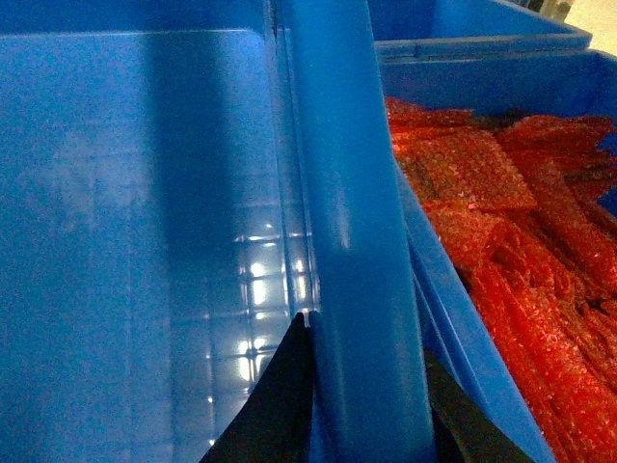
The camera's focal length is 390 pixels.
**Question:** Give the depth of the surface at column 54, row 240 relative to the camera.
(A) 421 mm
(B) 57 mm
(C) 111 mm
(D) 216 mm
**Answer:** D

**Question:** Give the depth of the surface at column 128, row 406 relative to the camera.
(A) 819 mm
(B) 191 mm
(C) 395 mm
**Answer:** B

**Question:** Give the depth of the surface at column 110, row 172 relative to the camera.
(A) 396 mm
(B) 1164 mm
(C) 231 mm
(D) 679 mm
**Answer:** C

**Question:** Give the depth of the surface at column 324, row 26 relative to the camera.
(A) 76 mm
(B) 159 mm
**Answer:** A

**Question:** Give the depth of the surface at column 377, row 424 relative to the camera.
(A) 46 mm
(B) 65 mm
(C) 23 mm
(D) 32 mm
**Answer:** B

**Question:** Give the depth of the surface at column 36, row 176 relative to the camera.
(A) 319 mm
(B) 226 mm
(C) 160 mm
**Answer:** B

